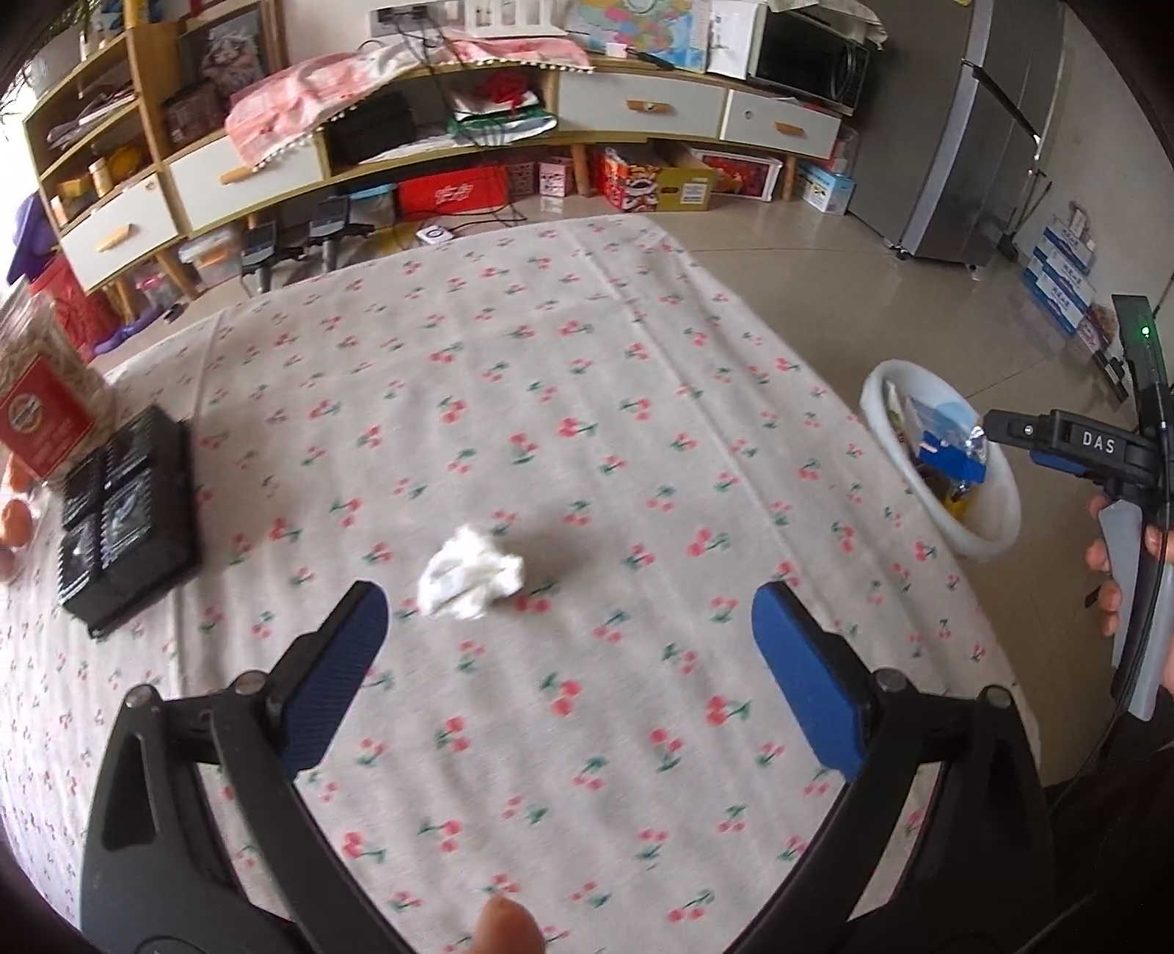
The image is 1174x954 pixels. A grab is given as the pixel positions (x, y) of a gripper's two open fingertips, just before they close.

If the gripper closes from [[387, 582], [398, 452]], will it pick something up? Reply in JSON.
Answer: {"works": false, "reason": "misses"}

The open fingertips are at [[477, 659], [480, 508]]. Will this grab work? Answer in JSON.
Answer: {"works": true}

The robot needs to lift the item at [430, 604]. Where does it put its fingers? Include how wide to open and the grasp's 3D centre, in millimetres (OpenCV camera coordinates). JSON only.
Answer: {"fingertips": [[398, 613], [541, 550]], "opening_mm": 65, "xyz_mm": [-40, 49, 174]}

